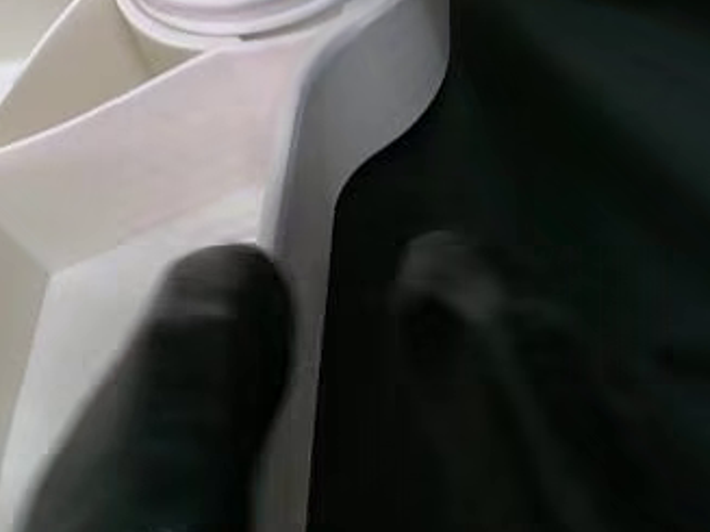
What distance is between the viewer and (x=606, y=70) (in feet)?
0.530

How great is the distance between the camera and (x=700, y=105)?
0.153 m

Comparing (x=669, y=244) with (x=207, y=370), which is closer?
(x=207, y=370)

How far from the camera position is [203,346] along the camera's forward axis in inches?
2.83

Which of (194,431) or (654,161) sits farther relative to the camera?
(654,161)

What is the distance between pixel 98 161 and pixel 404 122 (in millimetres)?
53

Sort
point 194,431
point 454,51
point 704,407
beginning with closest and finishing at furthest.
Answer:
point 194,431 → point 704,407 → point 454,51

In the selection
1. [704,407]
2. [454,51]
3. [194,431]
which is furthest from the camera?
[454,51]

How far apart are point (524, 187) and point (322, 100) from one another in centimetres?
4.1

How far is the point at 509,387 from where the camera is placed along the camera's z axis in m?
0.076

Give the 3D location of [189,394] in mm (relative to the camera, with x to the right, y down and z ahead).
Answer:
(-13, 10, 67)

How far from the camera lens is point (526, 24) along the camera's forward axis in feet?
0.560

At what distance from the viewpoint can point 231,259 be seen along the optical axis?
98 millimetres

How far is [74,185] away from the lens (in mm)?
151

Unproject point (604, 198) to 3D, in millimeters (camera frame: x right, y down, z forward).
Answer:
(41, -11, 149)

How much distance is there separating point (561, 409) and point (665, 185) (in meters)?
0.084

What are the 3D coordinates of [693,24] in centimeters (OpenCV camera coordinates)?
(6.0, -4.3, 16.2)

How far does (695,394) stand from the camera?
5.06 inches

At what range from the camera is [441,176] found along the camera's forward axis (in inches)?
6.21

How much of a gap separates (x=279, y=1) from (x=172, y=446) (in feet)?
0.286

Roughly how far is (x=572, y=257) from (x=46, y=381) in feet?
0.296

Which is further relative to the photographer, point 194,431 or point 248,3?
point 248,3
